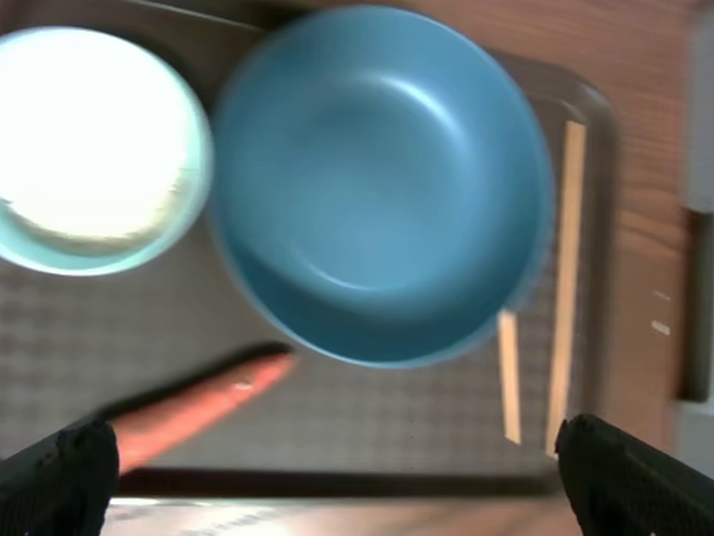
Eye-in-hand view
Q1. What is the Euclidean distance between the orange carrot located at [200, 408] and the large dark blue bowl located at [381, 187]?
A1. The Euclidean distance from the orange carrot located at [200, 408] to the large dark blue bowl located at [381, 187] measures 17.3 centimetres.

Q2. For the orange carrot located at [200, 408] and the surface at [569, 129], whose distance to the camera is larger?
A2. Between the orange carrot located at [200, 408] and the surface at [569, 129], the greater distance from the camera belongs to the surface at [569, 129].

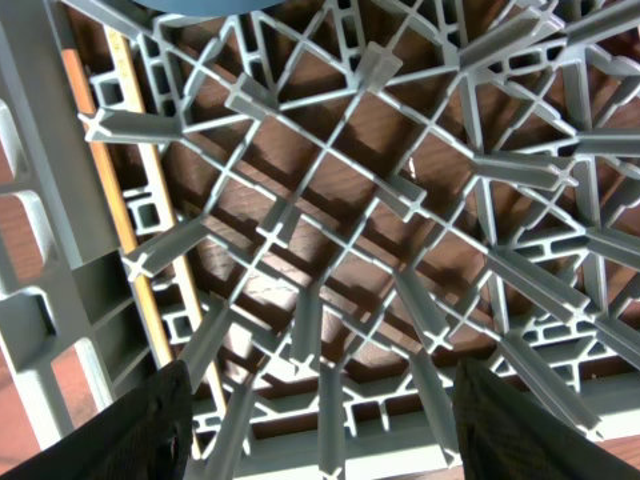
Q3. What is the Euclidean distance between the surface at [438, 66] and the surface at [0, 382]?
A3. The Euclidean distance from the surface at [438, 66] to the surface at [0, 382] measures 33.5 centimetres.

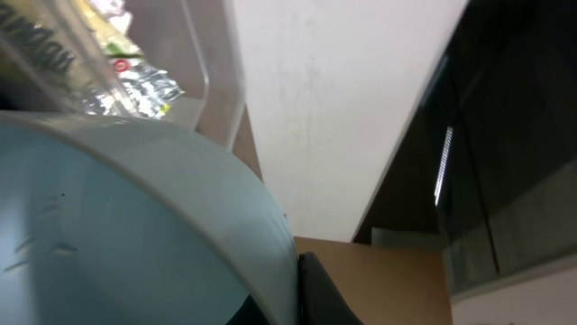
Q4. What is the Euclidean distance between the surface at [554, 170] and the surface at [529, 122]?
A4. The Euclidean distance from the surface at [554, 170] to the surface at [529, 122] measures 27.7 centimetres.

